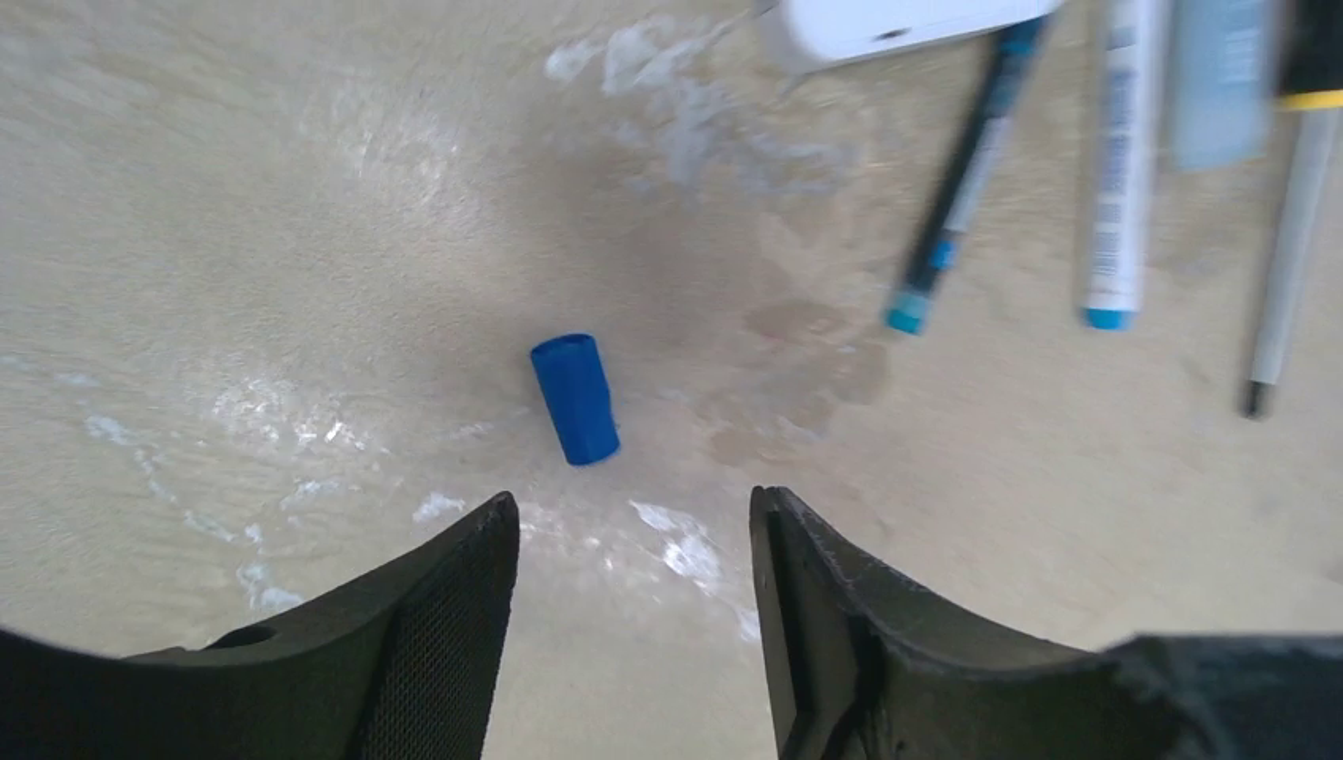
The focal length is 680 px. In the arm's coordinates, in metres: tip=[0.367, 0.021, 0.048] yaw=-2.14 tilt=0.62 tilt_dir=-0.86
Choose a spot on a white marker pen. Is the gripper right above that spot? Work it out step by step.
White marker pen: pixel (1131, 48)
Where the gripper would land: (623, 442)
Offset right in the image ≈ 0.132 m
Offset up in the image ≈ 0.103 m
Image right, in the arm's axes = (cos(yaw), sin(yaw)) = (cos(-2.14), sin(-2.14)) = (-0.539, -0.842)
Image up, in the arm's axes = (-sin(yaw), cos(yaw)) = (0.842, -0.539)
Move = offset right * image right + offset up * image up = 0.132 * (-0.539, -0.842) + 0.103 * (0.842, -0.539) = (0.016, -0.167) m
Goal = tip + move = (0.367, 0.021) + (0.016, -0.167) = (0.383, -0.146) m
Distance to move = sqrt(0.016^2 + (-0.167)^2) = 0.168 m
Lined up (within 0.02 m)? 0.168 >= 0.02, so no
